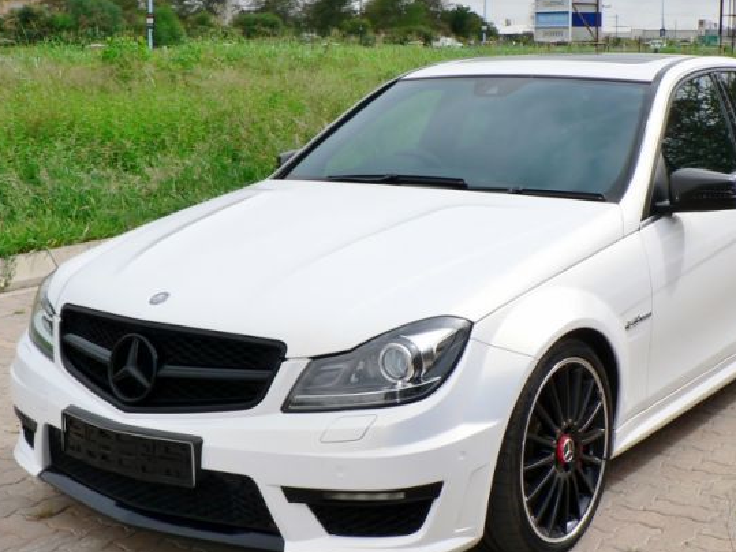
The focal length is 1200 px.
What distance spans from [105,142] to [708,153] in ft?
23.8

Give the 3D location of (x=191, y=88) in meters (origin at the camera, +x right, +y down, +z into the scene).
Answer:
(-2.26, -2.42, 15.48)

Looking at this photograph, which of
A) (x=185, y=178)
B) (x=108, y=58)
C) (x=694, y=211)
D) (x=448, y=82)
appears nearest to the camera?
(x=694, y=211)

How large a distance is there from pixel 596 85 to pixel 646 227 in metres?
0.89

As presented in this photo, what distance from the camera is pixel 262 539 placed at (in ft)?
11.5

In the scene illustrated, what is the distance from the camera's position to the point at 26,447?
13.8 feet

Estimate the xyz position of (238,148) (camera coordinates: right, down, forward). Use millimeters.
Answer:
(-1254, -1236, 11630)

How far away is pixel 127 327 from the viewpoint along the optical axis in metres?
3.77

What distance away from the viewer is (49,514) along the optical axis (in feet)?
14.6

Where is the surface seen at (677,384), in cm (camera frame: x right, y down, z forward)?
(120, 42, 461)

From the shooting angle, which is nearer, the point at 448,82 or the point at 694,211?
the point at 694,211

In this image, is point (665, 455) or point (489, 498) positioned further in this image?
point (665, 455)

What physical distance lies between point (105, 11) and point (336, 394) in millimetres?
50445

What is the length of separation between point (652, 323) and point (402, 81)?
1919mm

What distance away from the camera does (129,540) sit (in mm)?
4174

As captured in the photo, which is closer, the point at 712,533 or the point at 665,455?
the point at 712,533

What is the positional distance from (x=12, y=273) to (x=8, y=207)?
1.25 m

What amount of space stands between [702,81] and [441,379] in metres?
2.54

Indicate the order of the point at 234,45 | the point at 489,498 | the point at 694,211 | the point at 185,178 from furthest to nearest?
the point at 234,45 → the point at 185,178 → the point at 694,211 → the point at 489,498

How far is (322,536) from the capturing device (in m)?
3.48

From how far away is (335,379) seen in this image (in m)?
3.41

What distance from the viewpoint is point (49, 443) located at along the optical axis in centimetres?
402

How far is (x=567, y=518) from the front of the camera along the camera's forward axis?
396 centimetres
